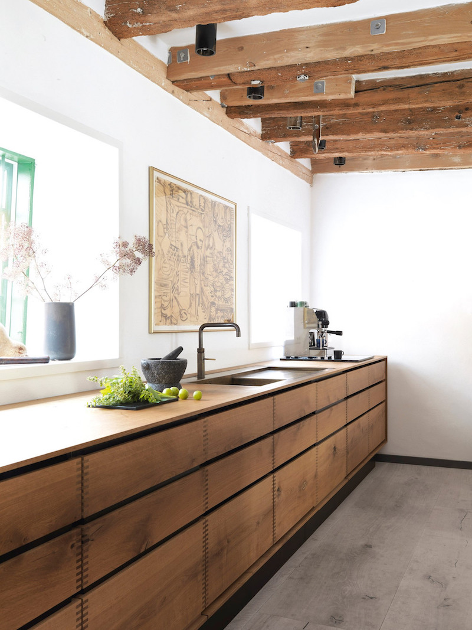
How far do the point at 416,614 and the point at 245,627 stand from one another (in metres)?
0.75

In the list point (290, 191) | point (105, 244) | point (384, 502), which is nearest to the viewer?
point (105, 244)

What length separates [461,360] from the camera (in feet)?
16.7

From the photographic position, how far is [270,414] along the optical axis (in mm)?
2703

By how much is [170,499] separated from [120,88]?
76.8 inches

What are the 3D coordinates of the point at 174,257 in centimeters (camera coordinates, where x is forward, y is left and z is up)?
(327, 35, 32)

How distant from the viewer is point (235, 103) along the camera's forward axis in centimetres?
378

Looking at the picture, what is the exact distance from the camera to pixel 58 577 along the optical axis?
4.65ft

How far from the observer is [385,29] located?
287 cm

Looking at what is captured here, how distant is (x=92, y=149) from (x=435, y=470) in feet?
12.9

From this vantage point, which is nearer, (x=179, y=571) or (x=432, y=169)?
(x=179, y=571)

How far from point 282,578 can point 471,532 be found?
1.37 m

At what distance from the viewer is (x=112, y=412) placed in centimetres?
200

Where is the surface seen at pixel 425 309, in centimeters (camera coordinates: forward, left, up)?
(522, -169, 5)

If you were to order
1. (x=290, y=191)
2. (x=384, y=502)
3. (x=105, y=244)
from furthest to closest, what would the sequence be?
(x=290, y=191) > (x=384, y=502) > (x=105, y=244)

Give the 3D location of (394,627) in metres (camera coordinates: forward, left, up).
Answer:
(2.40, -0.65, -1.28)

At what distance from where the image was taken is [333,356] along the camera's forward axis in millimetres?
5027

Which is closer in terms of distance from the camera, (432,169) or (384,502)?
(384,502)

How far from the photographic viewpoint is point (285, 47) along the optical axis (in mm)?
3045

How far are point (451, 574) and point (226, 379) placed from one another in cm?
154

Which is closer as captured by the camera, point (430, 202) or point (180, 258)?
point (180, 258)

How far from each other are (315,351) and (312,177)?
1850 millimetres

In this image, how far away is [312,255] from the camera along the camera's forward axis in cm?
564
